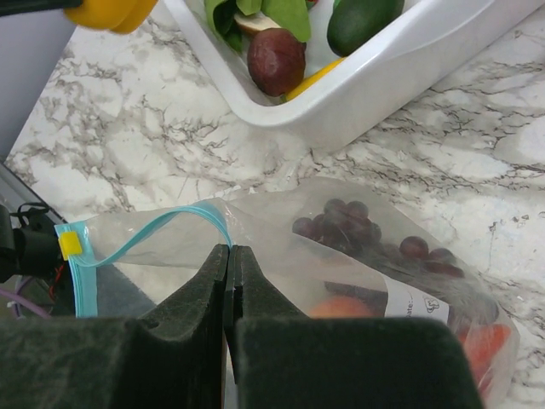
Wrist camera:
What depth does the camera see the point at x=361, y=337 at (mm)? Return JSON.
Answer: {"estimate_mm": 33}
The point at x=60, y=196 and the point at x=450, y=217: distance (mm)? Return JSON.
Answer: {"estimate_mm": 531}
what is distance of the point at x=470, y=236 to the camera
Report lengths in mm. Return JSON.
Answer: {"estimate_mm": 323}
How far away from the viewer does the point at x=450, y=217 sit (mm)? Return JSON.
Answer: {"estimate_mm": 332}
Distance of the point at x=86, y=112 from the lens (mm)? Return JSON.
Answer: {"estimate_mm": 568}
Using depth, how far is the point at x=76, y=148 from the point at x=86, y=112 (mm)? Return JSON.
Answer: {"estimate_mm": 60}
